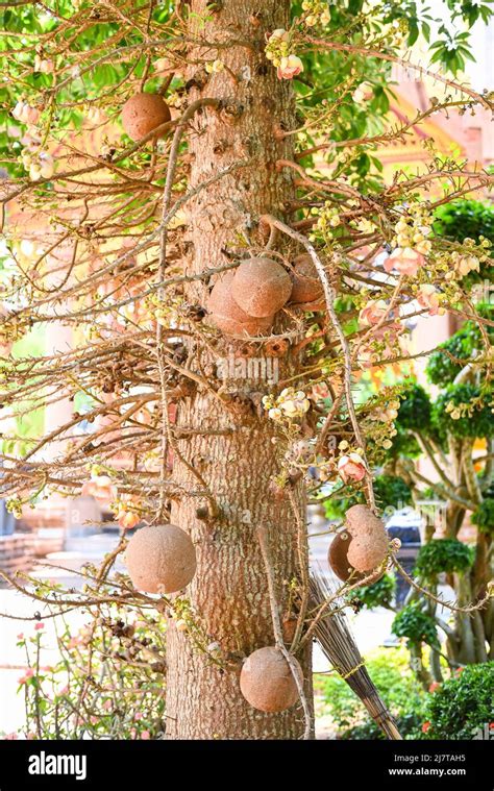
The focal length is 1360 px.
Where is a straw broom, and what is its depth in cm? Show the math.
Location: (347, 657)
Edge pixels: (310, 582), (391, 738)
Apparent size = sqrt((391 - 310)**2 + (738 - 582)**2) = 176 px
Physical size ~ 49.8 cm
Depth = focal length * physical size / apparent size = 1360 * 49.8 / 176 = 384.8 cm
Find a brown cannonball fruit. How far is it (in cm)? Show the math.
Location: (161, 559)
Edge pixels: (125, 561), (195, 558)
Apparent size = sqrt((195 - 125)**2 + (561 - 558)**2) = 70 px
Physical size ~ 15.5 cm
Depth = focal length * physical size / apparent size = 1360 * 15.5 / 70 = 301.1 cm
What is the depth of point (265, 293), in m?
3.150
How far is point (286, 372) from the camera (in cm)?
350.1
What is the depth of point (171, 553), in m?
3.009
